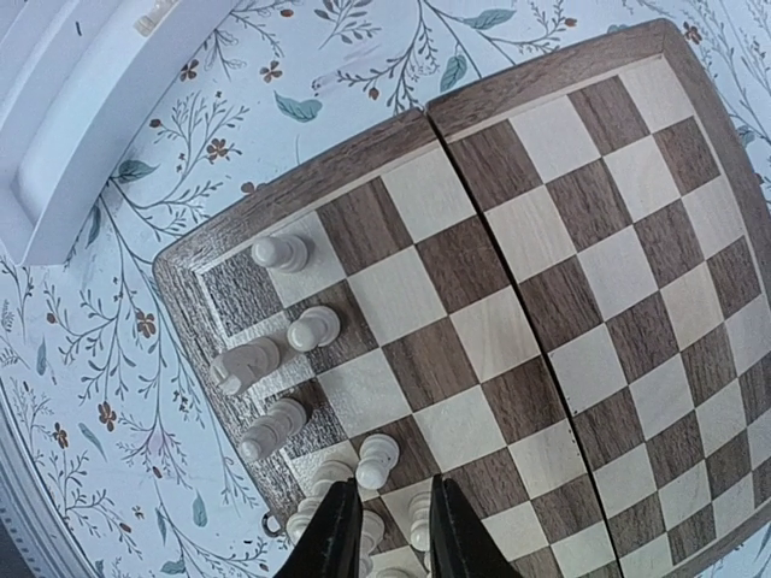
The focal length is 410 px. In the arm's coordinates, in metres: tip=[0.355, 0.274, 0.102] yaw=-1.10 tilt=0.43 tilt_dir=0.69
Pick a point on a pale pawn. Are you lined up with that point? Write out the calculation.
Pale pawn: at (317, 328)
Spot straight below the gripper: (408, 410)
Error right in the image ≈ -0.031 m
Error up in the image ≈ 0.037 m
Image right, in the arm's axes = (cos(yaw), sin(yaw)) = (cos(-1.10), sin(-1.10)) = (0.454, -0.891)
Image up, in the arm's axes = (-sin(yaw), cos(yaw)) = (0.891, 0.454)
Move = error right × image right + error up × image up = -0.031 × (0.454, -0.891) + 0.037 × (0.891, 0.454) = (0.019, 0.044) m
Target = tip + move = (0.355, 0.274) + (0.019, 0.044) = (0.374, 0.318) m
Distance to move = √(0.019² + 0.044²) = 0.048 m
Lined up (within 0.02 m)? 0.048 ≥ 0.02, so no
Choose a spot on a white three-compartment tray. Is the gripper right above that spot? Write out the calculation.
White three-compartment tray: at (84, 77)
Spot straight below the gripper: (408, 410)
Error right in the image ≈ -0.214 m
Error up in the image ≈ 0.197 m
Image right, in the arm's axes = (cos(yaw), sin(yaw)) = (cos(-1.10), sin(-1.10)) = (0.454, -0.891)
Image up, in the arm's axes = (-sin(yaw), cos(yaw)) = (0.891, 0.454)
Move = error right × image right + error up × image up = -0.214 × (0.454, -0.891) + 0.197 × (0.891, 0.454) = (0.078, 0.280) m
Target = tip + move = (0.355, 0.274) + (0.078, 0.280) = (0.433, 0.554) m
Distance to move = √(0.078² + 0.280²) = 0.291 m
Lined up (within 0.02 m)? 0.291 ≥ 0.02, so no
